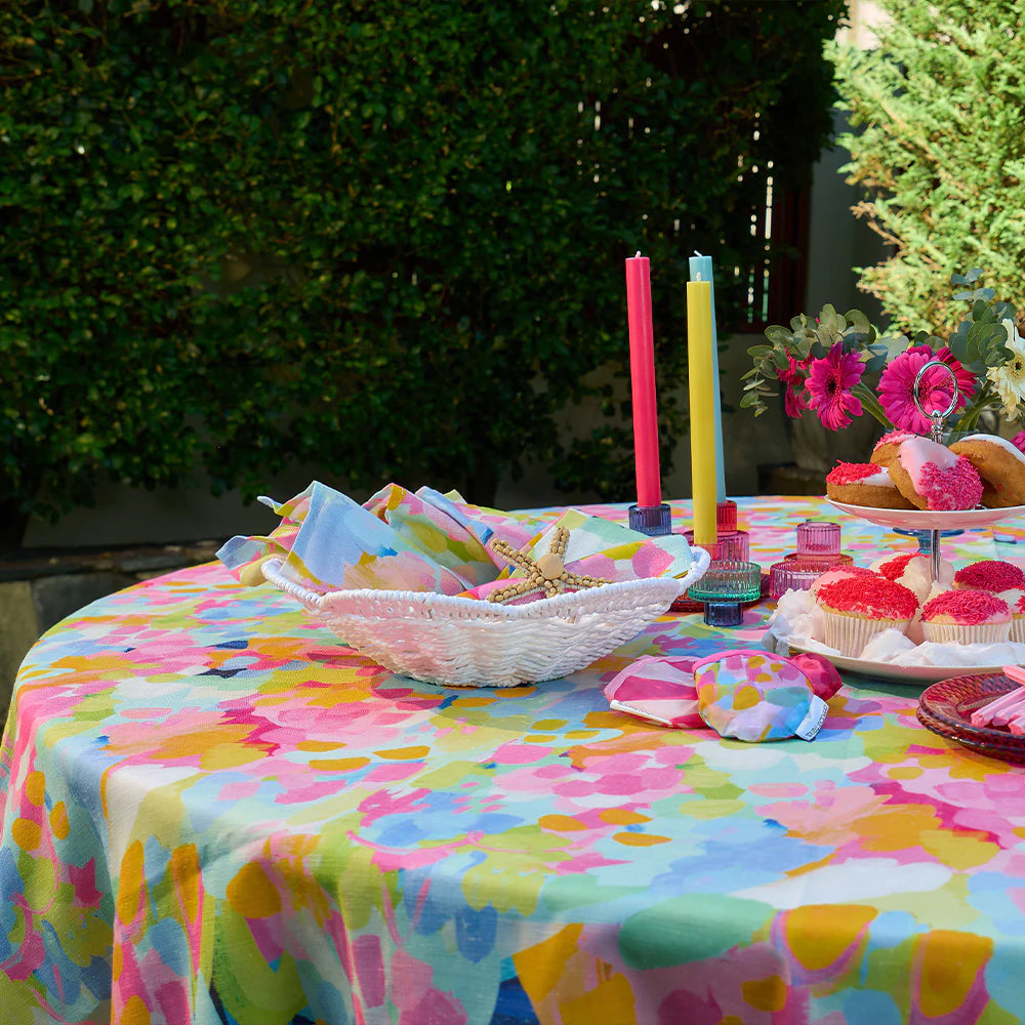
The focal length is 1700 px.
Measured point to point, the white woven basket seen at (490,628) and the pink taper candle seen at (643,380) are 0.36 meters apart.
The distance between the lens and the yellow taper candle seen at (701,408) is 1.58 meters.
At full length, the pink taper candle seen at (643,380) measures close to 0.23 meters.
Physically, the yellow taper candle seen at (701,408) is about 0.25 meters in length.
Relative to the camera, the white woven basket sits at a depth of 1.35 meters.
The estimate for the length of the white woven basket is 0.35 meters.
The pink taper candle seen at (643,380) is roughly 0.02 meters across.
